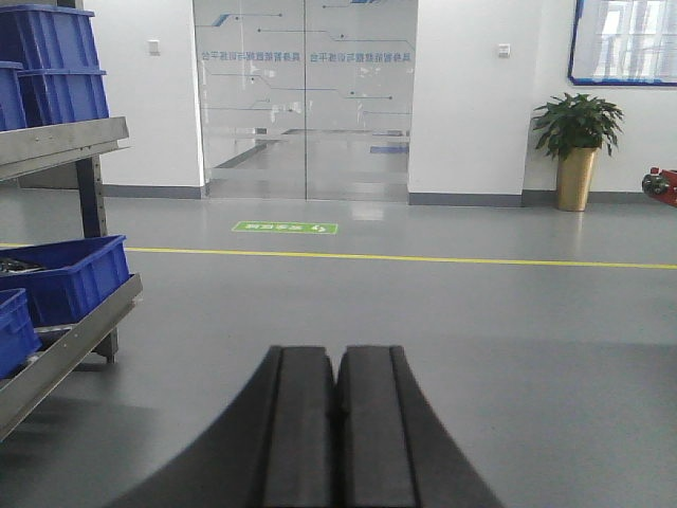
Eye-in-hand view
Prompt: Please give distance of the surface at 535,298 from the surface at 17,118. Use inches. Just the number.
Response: 86.5

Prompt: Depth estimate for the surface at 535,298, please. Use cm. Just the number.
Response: 248.1

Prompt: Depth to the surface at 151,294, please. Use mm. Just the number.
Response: 2491

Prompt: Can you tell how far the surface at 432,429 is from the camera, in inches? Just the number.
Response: 3.6

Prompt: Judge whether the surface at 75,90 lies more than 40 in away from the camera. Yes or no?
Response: Yes

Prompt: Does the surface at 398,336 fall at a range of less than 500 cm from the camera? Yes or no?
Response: Yes

